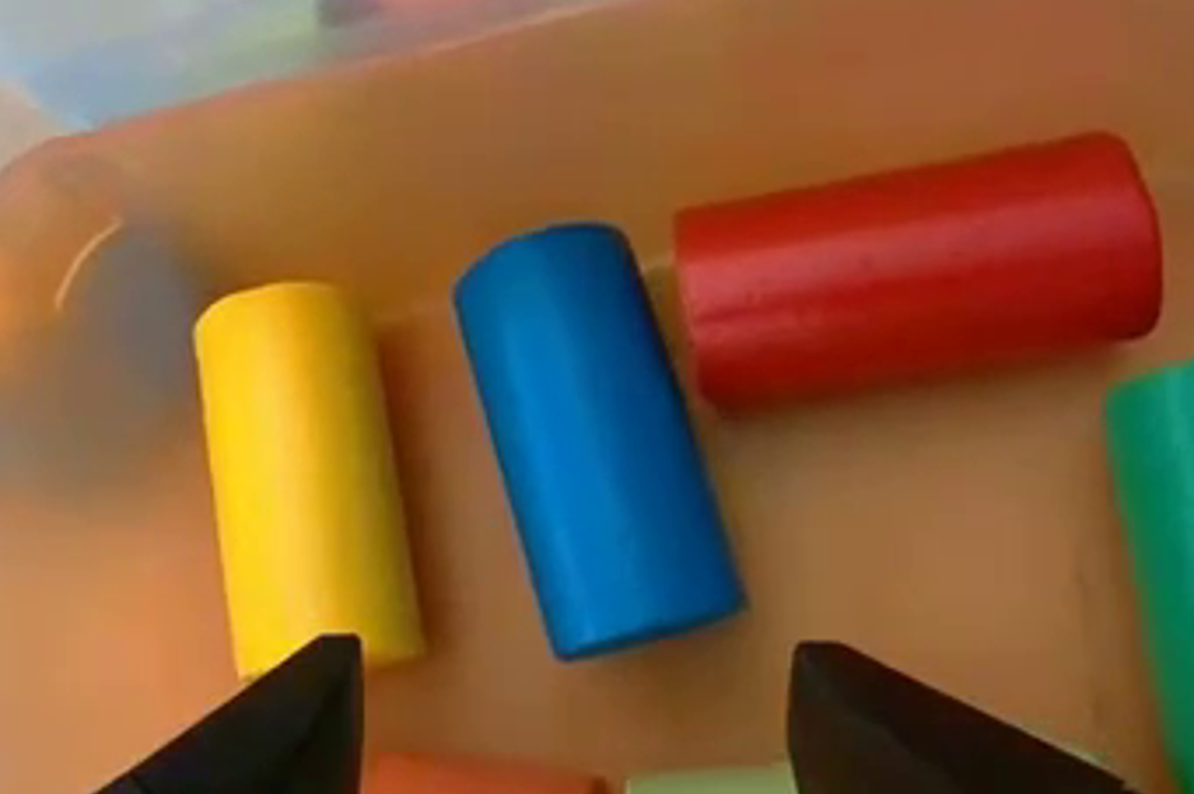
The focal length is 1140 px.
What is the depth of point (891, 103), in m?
0.150
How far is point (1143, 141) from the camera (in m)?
0.154
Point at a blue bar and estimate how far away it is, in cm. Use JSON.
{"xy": [618, 515], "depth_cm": 15.7}
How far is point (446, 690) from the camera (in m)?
0.189
